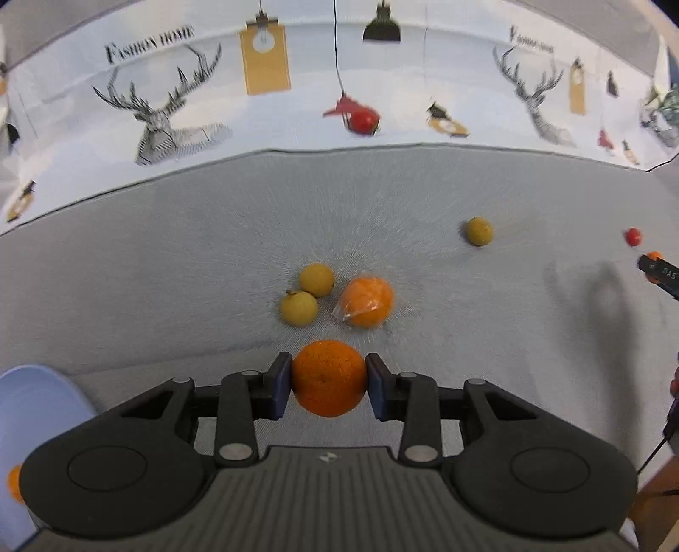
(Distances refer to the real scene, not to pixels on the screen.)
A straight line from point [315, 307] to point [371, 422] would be 8.7 centimetres long.
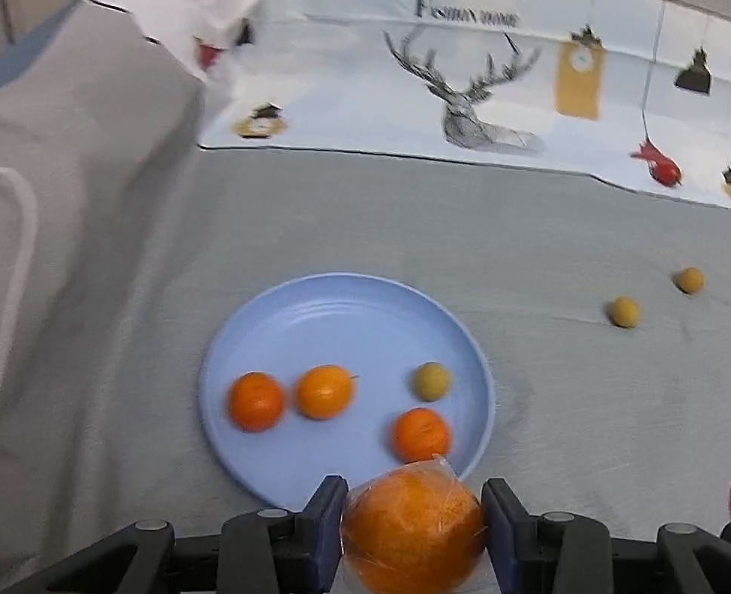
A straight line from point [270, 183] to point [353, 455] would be 29.0 centimetres long.
